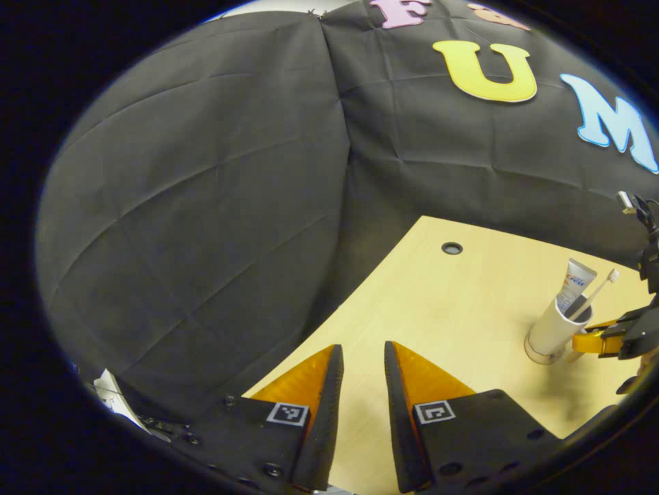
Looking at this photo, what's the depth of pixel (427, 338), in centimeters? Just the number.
28.8

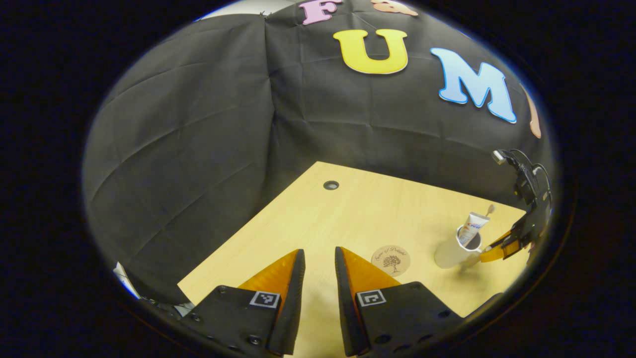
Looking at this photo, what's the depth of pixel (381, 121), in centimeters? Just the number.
64.5

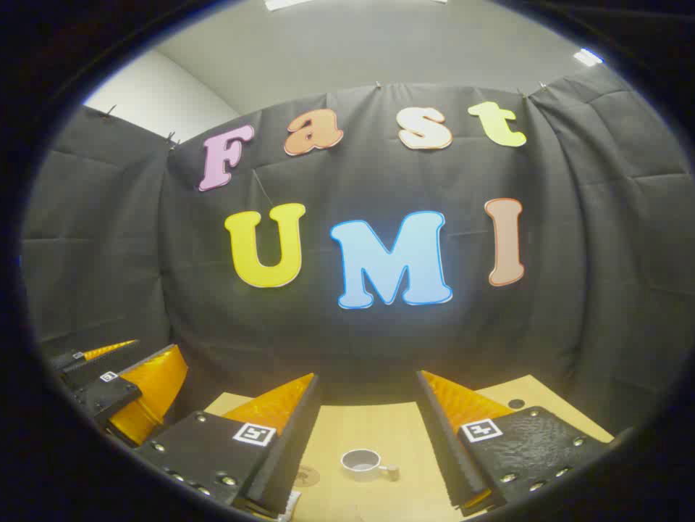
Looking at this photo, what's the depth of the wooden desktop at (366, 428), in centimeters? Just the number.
50.4

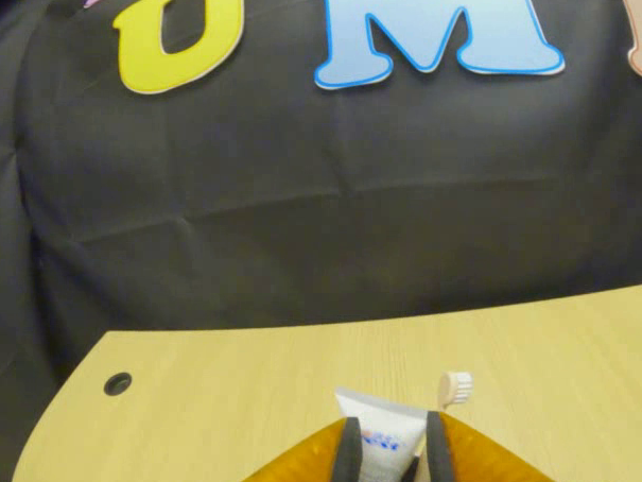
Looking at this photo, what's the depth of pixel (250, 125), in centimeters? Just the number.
57.0

